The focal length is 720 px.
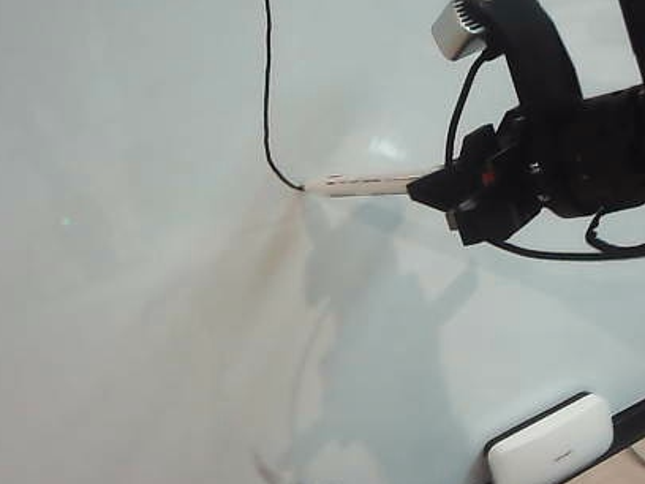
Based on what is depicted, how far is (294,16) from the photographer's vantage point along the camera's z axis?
1.590ft

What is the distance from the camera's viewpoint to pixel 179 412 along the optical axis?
0.547 metres

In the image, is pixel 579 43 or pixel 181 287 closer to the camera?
pixel 181 287

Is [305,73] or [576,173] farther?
[305,73]

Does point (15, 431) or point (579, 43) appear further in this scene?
point (579, 43)

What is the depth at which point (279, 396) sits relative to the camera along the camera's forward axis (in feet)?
1.874

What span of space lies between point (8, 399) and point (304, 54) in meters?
0.305

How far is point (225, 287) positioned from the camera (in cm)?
52.8

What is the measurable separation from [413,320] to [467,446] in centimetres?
14.7

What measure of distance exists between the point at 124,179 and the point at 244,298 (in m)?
0.122

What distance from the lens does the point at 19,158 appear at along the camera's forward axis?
0.460 metres

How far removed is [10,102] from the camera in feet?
1.471

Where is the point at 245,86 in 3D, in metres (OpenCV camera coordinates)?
(-0.052, -0.106, 0.489)

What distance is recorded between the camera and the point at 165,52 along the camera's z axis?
46.7cm

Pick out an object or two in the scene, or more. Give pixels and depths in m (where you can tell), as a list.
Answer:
- whiteboard (70,242): 0.485 m
- white rounded box (550,446): 0.648 m
- marker pen (365,181)

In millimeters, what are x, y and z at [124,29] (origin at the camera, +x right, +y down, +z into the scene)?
(-122, -132, 455)

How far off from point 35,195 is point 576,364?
48.5 cm

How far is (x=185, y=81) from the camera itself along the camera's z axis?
1.561 ft
